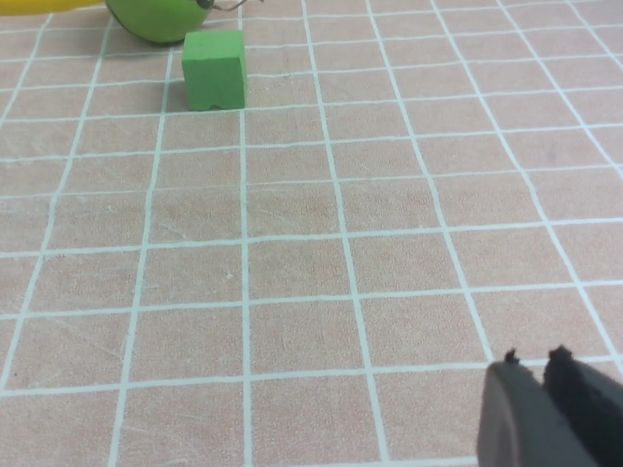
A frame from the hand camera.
How far is it from the surface at x=396, y=433 over to the green cube @ x=213, y=70? Answer in centimeters. Return JSON.

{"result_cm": 23.5}

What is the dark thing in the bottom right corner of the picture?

The gripper's fingers

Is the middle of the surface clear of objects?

Yes, the middle of the surface is empty.

What is the direct line distance between the surface at x=73, y=123 and the surface at x=599, y=123? Answer in centimeters. Return JSON.

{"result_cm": 30.1}

I'd like to know the distance between the surface at x=363, y=268 and the surface at x=378, y=199. Answer in centimeters. Return JSON.

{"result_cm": 5.0}

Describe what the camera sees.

The view looks down on a pinkish-tan surface marked with a grid of pale lines. A green cube sits near the top left, with a rounded green object and part of something yellow behind it at the edge. Dark gripper fingers show in the bottom right corner.

Need depth of the surface at x=599, y=123 from the camera. Answer in centimeters. Return JSON.

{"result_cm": 38.7}

